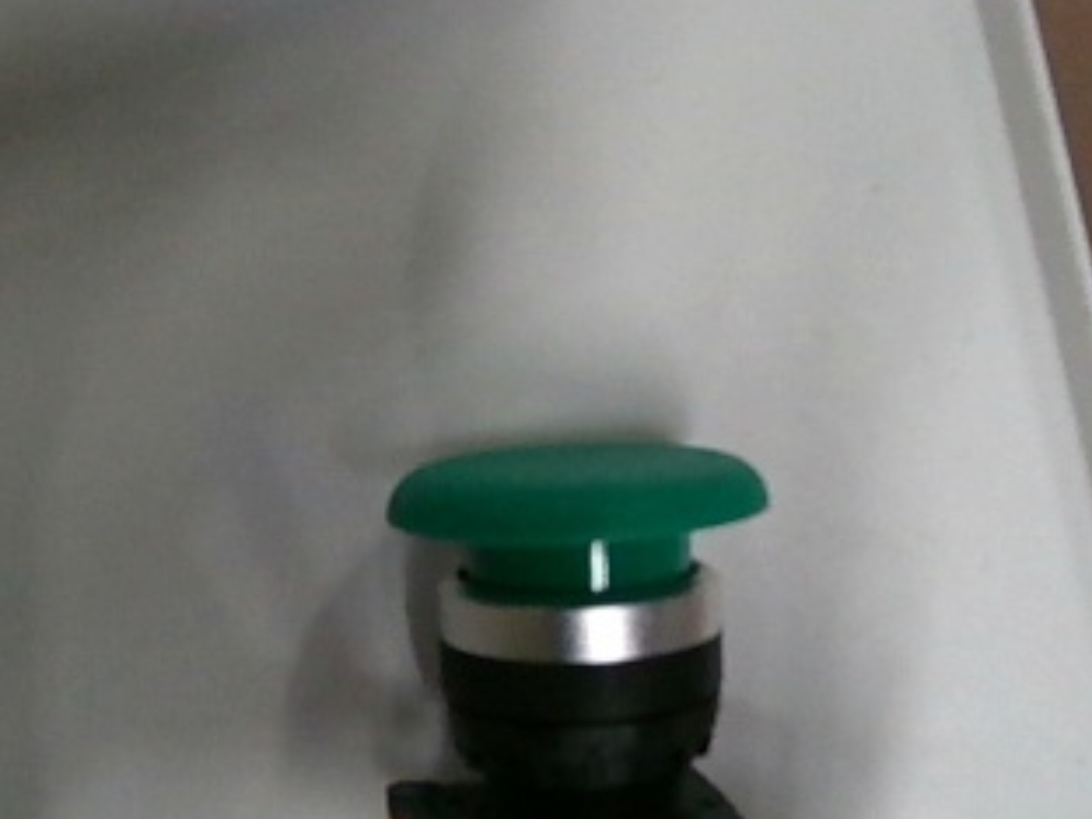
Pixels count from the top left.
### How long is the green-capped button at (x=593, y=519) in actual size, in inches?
1.3 inches

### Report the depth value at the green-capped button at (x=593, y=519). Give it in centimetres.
13.3 centimetres

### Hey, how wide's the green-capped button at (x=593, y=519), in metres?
0.016 metres

